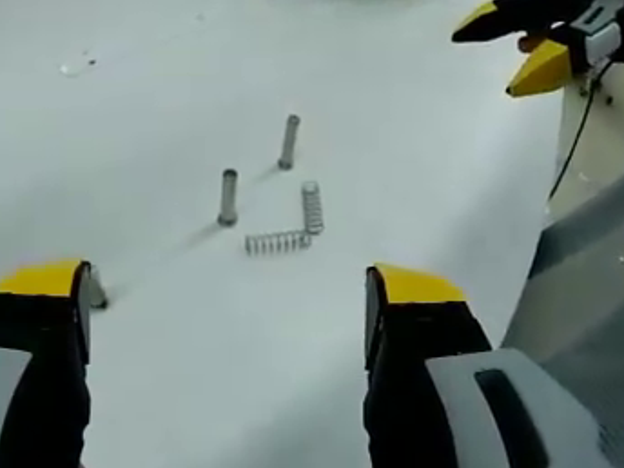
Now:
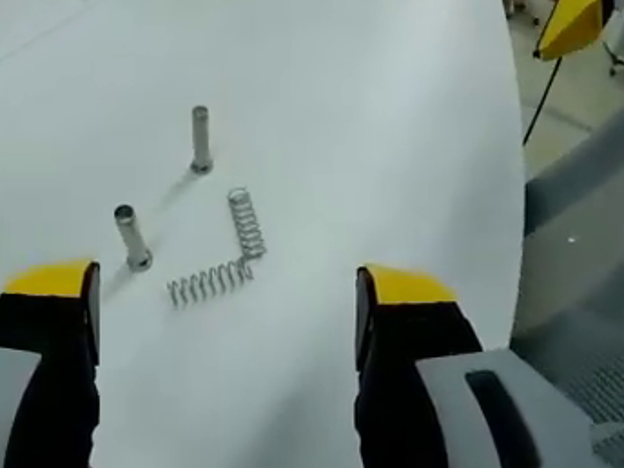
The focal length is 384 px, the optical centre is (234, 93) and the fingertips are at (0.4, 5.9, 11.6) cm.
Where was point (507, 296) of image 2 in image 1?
[506, 306]
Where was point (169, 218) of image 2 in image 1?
[253, 195]
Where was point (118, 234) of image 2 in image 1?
[220, 191]
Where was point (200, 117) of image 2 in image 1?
[293, 123]
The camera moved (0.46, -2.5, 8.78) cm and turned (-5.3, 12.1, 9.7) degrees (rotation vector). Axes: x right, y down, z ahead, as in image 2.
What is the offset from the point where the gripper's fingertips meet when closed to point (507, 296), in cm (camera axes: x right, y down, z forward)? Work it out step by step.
Match in image 1: (506, 306)
Lens distortion: too large to triangulate
Estimated depth ≈ 19.3 cm
Right of the camera ≈ 19.4 cm
Down from the camera ≈ 14.5 cm
Offset = (right, down, depth) − fingertips = (19.4, 14.5, 19.3) − (0.4, 5.9, 11.6) = (19.0, 8.6, 7.7) cm
Between the fingers? no
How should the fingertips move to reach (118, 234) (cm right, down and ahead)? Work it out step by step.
Match in image 1: (220, 191)
Lens distortion: too large to triangulate
Estimated depth ≈ 24.2 cm
Right of the camera ≈ -7.9 cm
Down from the camera ≈ 9.7 cm
Offset = (right, down, depth) − fingertips = (-7.9, 9.7, 24.2) − (0.4, 5.9, 11.6) = (-8.3, 3.8, 12.6) cm
Between the fingers? no
